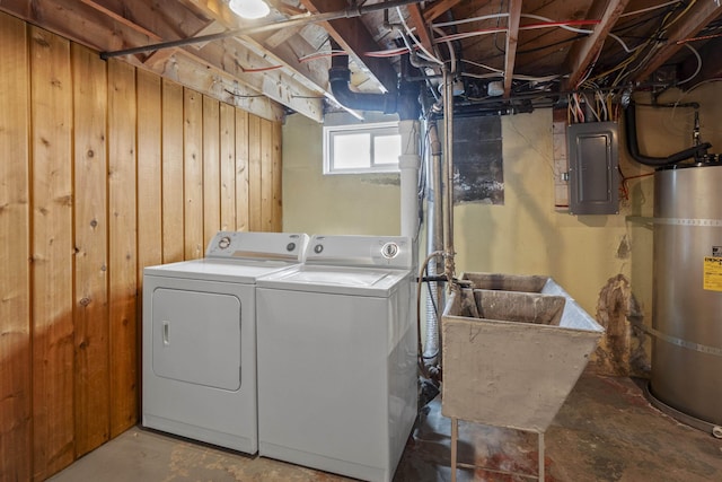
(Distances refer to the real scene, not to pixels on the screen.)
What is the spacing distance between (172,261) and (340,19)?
169 cm

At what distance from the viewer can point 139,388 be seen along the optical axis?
2146mm

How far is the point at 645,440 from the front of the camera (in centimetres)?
198

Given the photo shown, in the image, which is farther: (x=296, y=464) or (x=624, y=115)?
(x=624, y=115)

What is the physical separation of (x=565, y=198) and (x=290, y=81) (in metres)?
2.26

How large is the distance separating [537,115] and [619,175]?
71cm

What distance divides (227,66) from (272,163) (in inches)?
44.8

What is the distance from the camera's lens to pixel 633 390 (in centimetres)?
252

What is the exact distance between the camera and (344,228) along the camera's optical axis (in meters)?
3.31

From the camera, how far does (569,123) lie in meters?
2.61

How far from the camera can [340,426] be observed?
1708mm

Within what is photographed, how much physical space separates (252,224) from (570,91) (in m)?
2.54

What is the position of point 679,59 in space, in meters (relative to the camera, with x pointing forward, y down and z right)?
(2.40, -1.19, 2.09)

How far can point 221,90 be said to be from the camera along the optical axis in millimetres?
2645

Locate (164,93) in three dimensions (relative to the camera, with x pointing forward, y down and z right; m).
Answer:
(2.21, -0.90, -1.19)

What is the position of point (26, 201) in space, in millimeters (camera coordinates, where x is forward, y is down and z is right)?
(1570, -170, -1436)

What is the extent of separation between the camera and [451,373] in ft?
4.89

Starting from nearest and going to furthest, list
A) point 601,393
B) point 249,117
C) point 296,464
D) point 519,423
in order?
1. point 519,423
2. point 296,464
3. point 601,393
4. point 249,117

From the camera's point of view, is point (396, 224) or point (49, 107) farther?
point (396, 224)

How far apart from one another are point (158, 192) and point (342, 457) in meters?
1.79

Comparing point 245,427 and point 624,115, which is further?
point 624,115

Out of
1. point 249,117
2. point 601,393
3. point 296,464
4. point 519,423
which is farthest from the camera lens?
point 249,117

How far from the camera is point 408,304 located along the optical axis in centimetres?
202
